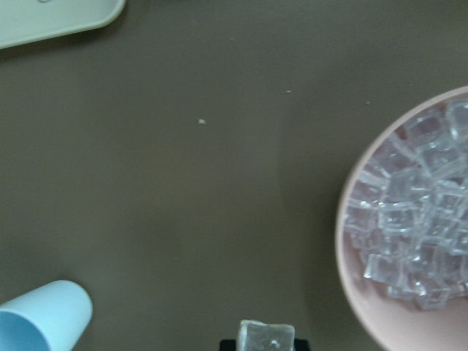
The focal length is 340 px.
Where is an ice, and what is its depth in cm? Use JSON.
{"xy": [257, 336], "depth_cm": 13.8}
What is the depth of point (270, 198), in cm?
32.8
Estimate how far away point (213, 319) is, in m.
0.35
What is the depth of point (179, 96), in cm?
32.9
